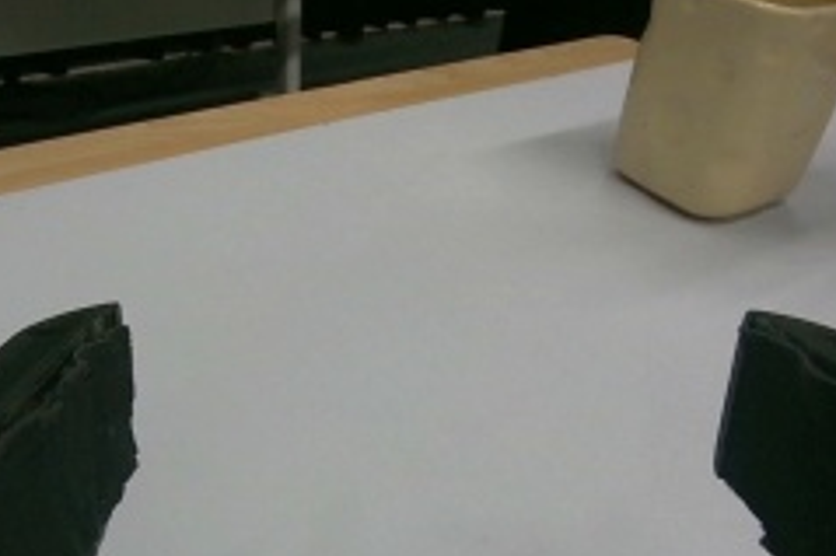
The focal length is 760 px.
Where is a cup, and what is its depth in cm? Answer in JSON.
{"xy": [760, 26], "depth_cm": 33.8}
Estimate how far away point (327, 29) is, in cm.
238.7
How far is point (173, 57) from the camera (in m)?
2.194
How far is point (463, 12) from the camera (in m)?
2.624
